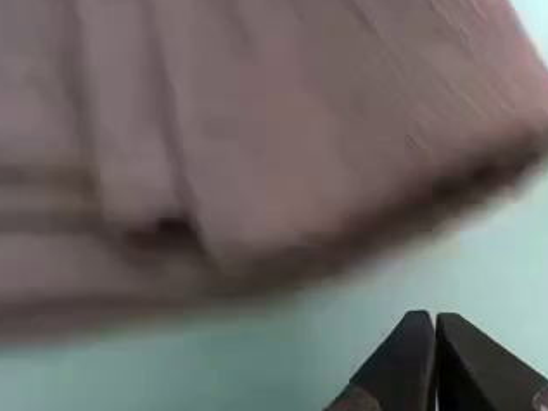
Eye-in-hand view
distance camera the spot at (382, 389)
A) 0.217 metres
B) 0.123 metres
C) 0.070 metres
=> C
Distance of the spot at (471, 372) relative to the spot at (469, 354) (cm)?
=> 0.6 centimetres
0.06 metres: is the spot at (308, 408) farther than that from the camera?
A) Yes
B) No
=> A
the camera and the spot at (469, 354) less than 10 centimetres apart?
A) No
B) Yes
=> B
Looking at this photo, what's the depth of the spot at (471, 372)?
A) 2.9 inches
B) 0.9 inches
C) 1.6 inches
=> A
